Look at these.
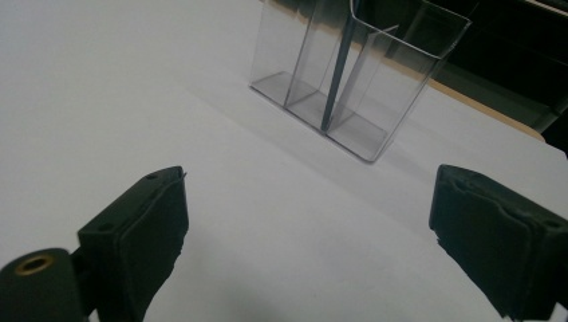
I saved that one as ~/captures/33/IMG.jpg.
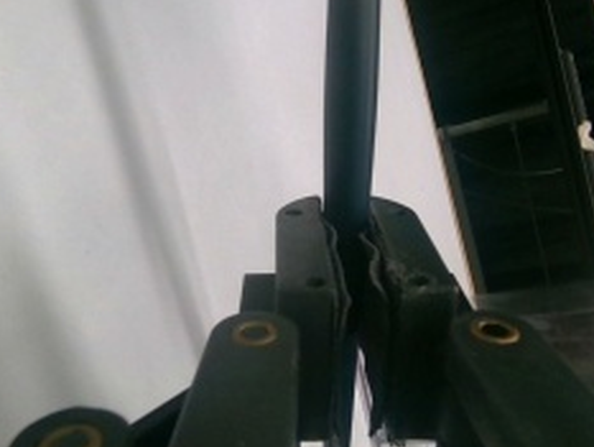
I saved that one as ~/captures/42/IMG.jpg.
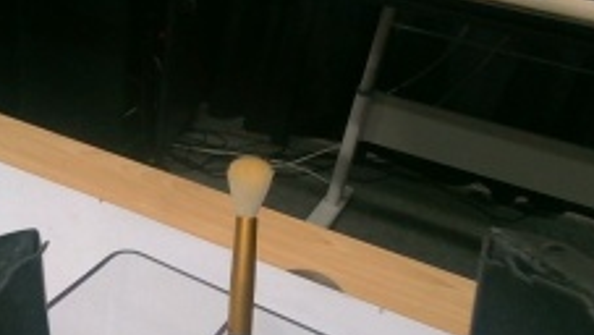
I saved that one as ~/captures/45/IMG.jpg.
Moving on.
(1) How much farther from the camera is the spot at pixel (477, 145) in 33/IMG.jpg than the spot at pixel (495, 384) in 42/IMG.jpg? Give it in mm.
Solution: 231 millimeters
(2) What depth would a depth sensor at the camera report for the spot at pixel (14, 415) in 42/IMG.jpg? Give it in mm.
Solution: 102 millimeters
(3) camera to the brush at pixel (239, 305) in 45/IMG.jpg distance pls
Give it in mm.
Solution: 159 millimeters
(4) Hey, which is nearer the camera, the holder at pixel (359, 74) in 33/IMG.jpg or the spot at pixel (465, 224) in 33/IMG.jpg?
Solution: the spot at pixel (465, 224) in 33/IMG.jpg
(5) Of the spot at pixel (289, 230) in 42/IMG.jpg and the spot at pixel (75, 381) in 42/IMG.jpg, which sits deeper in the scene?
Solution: the spot at pixel (75, 381) in 42/IMG.jpg
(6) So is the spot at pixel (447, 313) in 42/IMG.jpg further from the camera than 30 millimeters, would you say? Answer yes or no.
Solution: yes
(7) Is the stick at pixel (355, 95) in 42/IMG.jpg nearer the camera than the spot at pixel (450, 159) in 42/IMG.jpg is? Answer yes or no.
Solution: yes
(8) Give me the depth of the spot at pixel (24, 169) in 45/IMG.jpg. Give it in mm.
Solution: 436 millimeters
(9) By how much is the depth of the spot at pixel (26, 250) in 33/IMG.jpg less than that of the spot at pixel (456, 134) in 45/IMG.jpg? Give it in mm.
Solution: 1570 millimeters
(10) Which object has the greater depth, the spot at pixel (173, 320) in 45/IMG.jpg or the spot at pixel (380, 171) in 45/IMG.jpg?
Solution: the spot at pixel (380, 171) in 45/IMG.jpg
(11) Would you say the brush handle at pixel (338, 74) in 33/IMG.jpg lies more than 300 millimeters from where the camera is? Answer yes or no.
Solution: no
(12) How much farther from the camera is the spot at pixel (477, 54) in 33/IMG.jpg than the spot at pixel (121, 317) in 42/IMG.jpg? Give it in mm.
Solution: 1389 millimeters
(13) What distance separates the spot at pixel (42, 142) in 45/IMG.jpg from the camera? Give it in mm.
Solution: 480 millimeters
